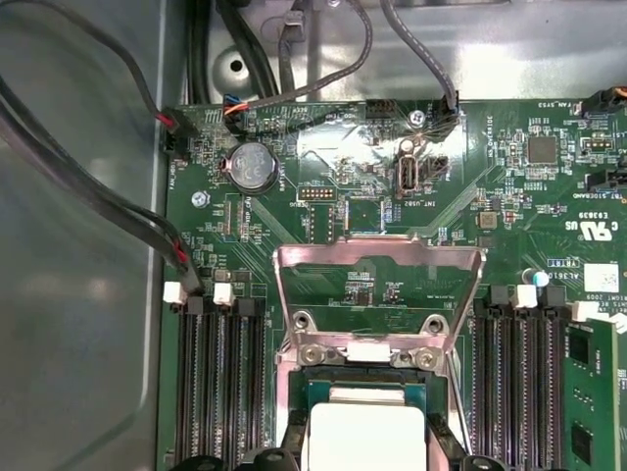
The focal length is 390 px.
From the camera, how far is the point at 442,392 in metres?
0.156

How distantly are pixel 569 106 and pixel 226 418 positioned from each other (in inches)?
7.59

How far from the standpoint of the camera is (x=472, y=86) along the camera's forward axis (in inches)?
7.00

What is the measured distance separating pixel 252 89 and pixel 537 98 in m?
0.126

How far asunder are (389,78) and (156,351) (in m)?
0.161

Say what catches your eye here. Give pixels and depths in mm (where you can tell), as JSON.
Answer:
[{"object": "swung-back cpu cover", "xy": [380, 257]}, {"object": "motherboard", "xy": [323, 166], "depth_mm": 164}]

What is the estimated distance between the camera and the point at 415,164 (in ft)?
0.514

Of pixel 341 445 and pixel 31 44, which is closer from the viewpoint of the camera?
pixel 31 44

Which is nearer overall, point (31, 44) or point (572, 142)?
point (31, 44)

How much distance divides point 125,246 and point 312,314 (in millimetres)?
77

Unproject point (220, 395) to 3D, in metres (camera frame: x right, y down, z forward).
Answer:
(-0.039, 0.064, 0.160)

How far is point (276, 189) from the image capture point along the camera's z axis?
0.541ft

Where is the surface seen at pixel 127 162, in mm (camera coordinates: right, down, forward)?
(-71, -30, 146)

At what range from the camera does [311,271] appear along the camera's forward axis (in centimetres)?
16.0

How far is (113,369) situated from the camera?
0.140 metres

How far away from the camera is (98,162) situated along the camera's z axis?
0.130 metres

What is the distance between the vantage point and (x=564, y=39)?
177mm
